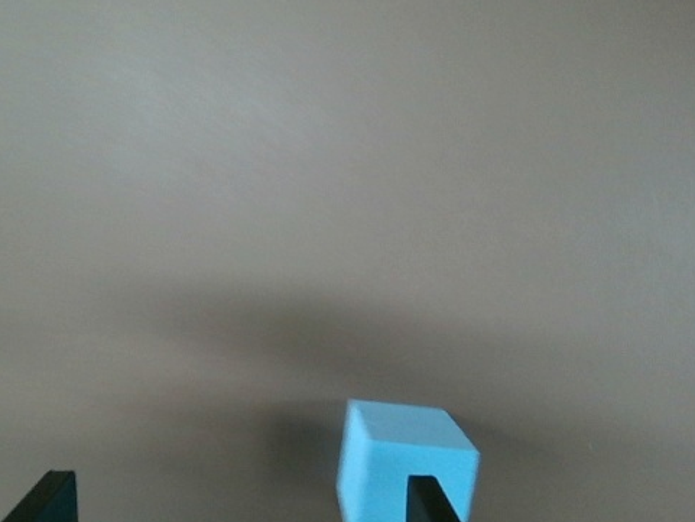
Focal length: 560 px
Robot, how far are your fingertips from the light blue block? 4.9 inches.
